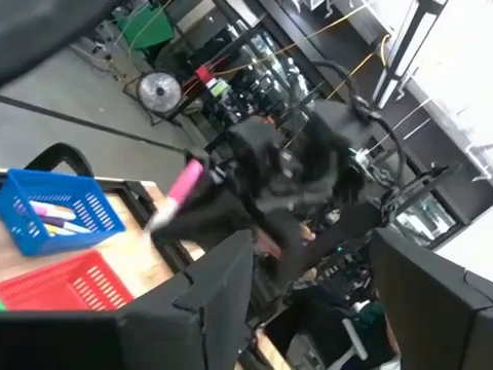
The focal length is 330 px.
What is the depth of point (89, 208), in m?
0.555
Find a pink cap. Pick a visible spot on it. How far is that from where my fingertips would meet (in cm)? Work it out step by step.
Where the fingertips would meet: at (315, 246), depth ≈ 11.0 cm
Pink cap: at (187, 179), depth ≈ 31.8 cm
Ahead = object depth - fingertip depth = 31.8 - 11.0 = 20.8 cm
Right of the fingertips ≈ -10.3 cm
Down from the fingertips ≈ -2.8 cm
Distance = sqrt(ahead^2 + right^2 + down^2) = sqrt(20.8^2 + (-10.3)^2 + (-2.8)^2) = 23.4 cm
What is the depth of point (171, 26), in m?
4.412
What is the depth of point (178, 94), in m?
3.736
